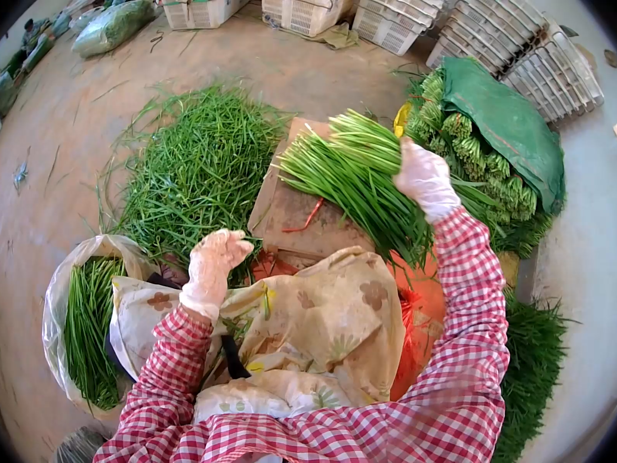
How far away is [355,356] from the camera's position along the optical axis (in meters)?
0.347

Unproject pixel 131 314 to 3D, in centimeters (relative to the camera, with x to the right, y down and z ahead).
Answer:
(-32.0, 15.0, 32.0)

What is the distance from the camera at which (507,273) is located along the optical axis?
96.8 cm

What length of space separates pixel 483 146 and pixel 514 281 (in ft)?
2.617

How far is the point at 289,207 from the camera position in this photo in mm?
546

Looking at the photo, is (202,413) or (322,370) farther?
(322,370)

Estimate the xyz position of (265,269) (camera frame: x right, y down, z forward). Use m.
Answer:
(-0.144, 0.126, 0.773)

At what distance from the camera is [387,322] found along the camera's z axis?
0.348 m

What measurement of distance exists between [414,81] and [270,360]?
1.401 m

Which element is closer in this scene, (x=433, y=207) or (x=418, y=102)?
(x=433, y=207)

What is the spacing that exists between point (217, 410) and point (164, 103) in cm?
119.8

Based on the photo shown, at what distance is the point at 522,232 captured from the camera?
0.938 metres

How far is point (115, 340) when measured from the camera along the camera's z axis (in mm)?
274

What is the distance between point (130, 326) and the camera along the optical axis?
1.004ft

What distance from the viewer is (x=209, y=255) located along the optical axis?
316 mm

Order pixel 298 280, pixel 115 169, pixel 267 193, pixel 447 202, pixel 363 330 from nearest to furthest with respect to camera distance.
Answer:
pixel 447 202 < pixel 363 330 < pixel 298 280 < pixel 267 193 < pixel 115 169

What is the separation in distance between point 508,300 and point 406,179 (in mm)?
1085

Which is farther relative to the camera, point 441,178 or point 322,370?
point 322,370

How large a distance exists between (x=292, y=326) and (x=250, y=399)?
0.222 metres

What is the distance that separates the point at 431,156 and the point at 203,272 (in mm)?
370

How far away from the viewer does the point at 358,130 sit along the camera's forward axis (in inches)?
12.98

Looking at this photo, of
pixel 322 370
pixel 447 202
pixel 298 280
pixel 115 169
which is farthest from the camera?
pixel 115 169

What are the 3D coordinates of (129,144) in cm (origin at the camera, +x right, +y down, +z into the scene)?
(-80.3, -39.8, 78.6)
